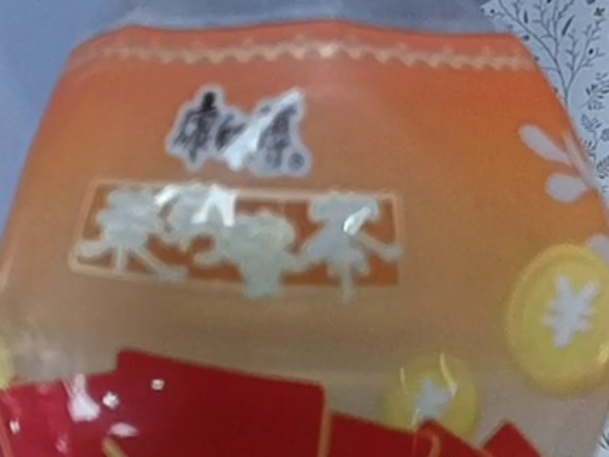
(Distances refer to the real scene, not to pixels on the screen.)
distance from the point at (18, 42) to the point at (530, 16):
69.3 cm.
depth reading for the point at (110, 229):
4.0 cm.
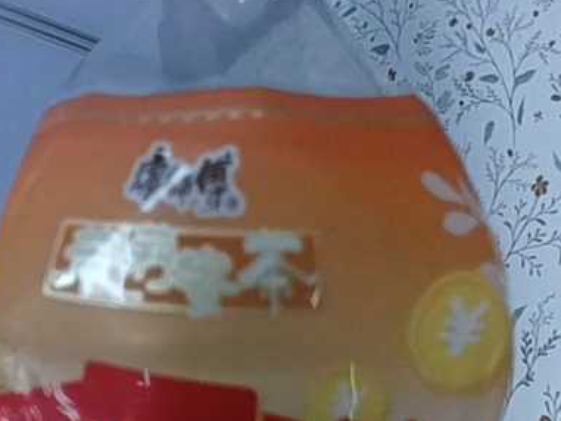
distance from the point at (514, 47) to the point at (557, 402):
34.0 cm.
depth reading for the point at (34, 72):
81.1 cm.
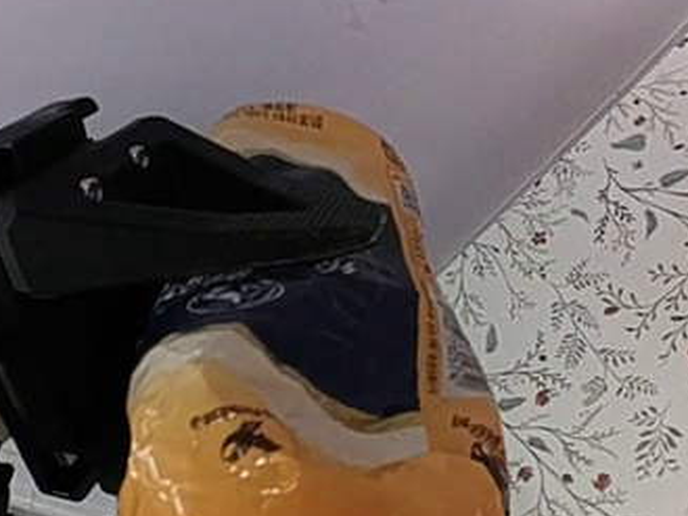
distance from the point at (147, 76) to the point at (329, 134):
35.7 cm.
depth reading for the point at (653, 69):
58.7 cm.
